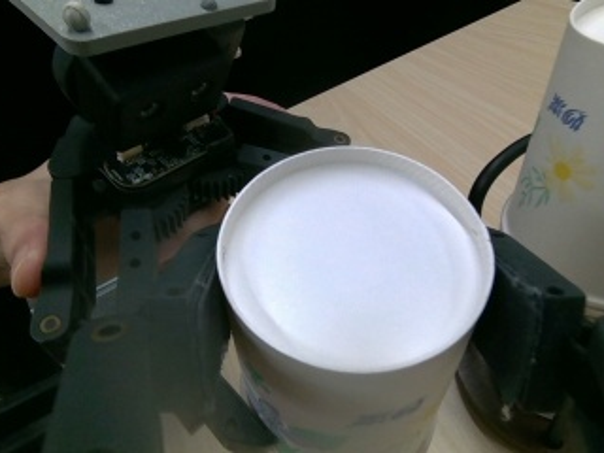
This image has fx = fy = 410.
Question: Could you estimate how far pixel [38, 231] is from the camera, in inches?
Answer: About 5.3 in.

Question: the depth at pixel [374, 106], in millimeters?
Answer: About 453 mm.

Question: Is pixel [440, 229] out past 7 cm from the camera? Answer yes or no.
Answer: Yes.

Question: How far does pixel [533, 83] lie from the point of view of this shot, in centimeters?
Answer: About 40.6 cm.

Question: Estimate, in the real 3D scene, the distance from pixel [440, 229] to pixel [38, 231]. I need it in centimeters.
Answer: About 12.6 cm.

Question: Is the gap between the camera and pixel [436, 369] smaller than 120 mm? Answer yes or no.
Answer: Yes.

